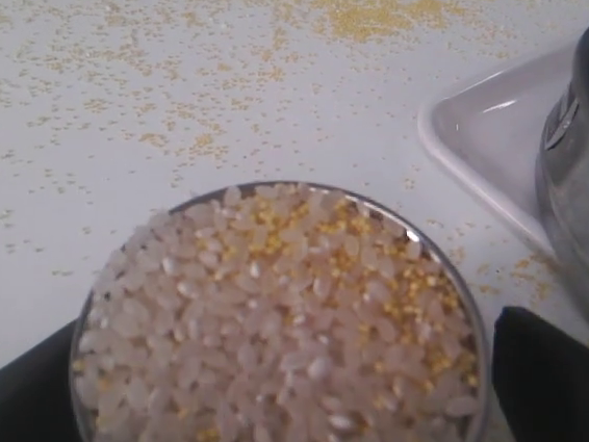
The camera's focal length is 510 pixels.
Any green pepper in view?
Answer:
No
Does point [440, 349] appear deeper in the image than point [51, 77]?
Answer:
No
